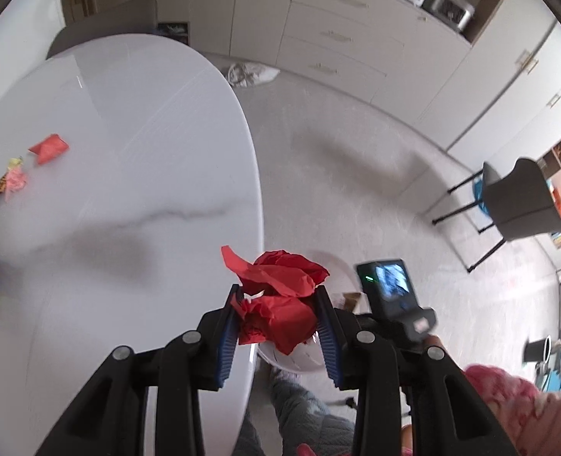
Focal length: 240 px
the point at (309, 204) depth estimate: 115 cm
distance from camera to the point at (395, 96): 144 cm
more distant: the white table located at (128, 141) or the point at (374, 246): The point at (374, 246)
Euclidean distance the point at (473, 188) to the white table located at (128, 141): 233 cm
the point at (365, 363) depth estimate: 6 cm
